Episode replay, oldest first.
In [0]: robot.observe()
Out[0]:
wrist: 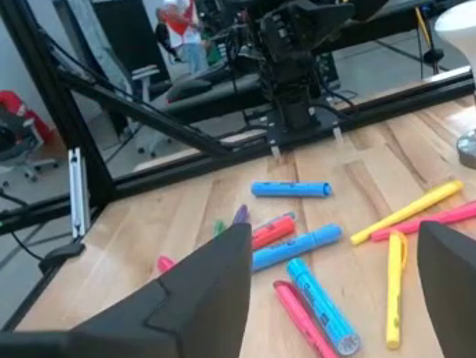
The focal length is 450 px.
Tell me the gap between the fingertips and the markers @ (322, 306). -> 252 mm
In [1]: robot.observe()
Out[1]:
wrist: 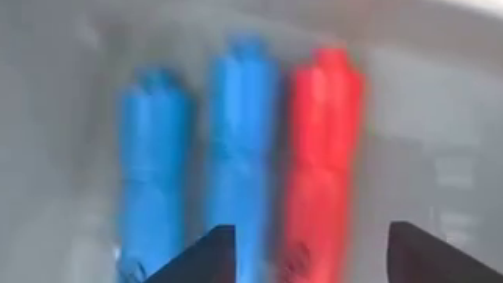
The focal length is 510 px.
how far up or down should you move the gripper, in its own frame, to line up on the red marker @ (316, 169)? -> up: 10 mm
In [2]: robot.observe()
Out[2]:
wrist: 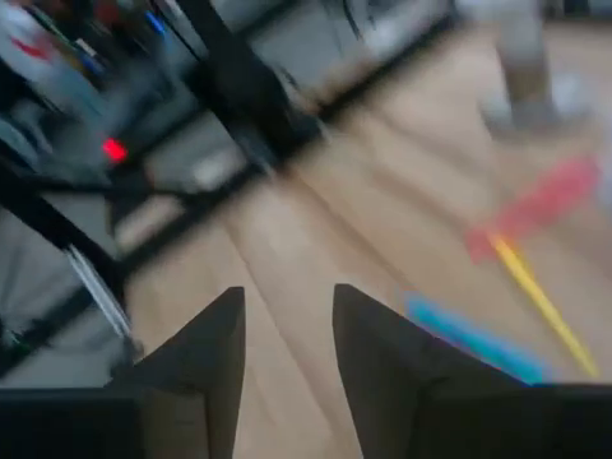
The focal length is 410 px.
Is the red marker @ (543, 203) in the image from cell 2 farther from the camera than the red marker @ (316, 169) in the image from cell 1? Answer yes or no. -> yes
